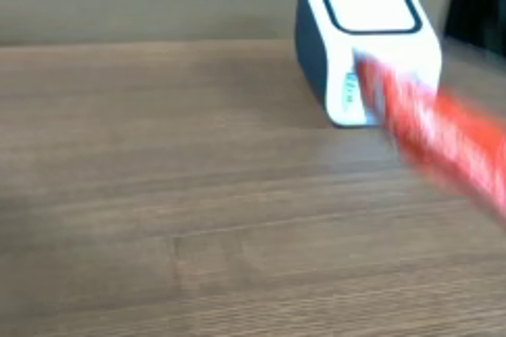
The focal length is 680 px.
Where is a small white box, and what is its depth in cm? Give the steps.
Location: (361, 11)
Edge pixels: (300, 65), (416, 5)
Span in the image = sqrt((416 - 300)^2 + (65 - 5)^2) = 131 px
Real span ≈ 9.8 cm
Distance = focal length * real span / span in the image = 680 * 9.8 / 131 = 50.9 cm
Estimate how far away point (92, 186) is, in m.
0.424
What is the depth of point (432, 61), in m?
0.491
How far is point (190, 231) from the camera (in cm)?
39.4
